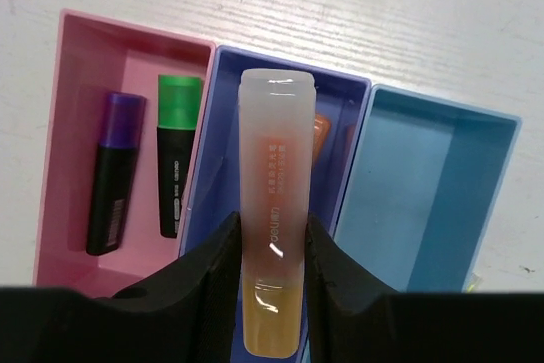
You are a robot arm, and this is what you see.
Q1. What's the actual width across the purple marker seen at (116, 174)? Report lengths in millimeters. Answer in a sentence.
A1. Measured across, the purple marker seen at (116, 174) comes to 23 mm.

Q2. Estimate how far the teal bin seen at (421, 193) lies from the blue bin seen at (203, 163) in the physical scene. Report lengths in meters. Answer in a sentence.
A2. As the crow flies, the blue bin seen at (203, 163) to the teal bin seen at (421, 193) is 0.147 m.

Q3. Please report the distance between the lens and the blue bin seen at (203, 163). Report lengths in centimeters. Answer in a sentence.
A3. The depth of the blue bin seen at (203, 163) is 19.7 cm.

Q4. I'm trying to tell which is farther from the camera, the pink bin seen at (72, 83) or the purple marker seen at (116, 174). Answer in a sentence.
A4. Seen from the camera, of the pink bin seen at (72, 83) and the purple marker seen at (116, 174) the further one is the purple marker.

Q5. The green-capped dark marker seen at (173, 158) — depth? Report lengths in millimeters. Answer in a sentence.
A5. The green-capped dark marker seen at (173, 158) appears at a camera distance of 244 mm.

